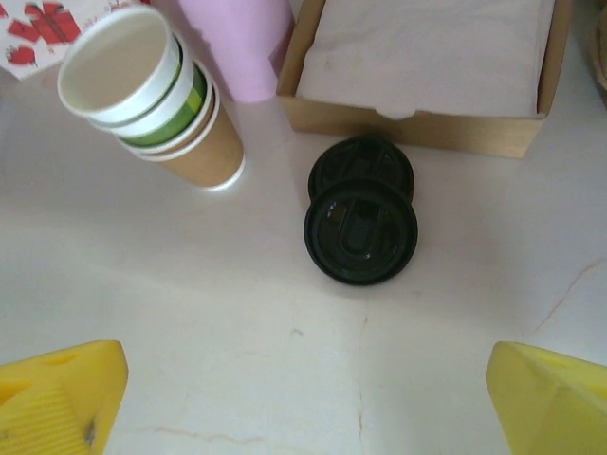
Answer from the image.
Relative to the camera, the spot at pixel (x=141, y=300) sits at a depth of 14 inches.
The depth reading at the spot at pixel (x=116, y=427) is 13 inches.
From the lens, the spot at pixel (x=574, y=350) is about 10 inches away.
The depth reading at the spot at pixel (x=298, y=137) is 14 inches.
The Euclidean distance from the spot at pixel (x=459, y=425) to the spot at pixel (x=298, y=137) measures 11 inches.
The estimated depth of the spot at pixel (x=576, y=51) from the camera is 13 inches.
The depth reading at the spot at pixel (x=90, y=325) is 14 inches.
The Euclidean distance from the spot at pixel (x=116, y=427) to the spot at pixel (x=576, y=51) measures 20 inches.
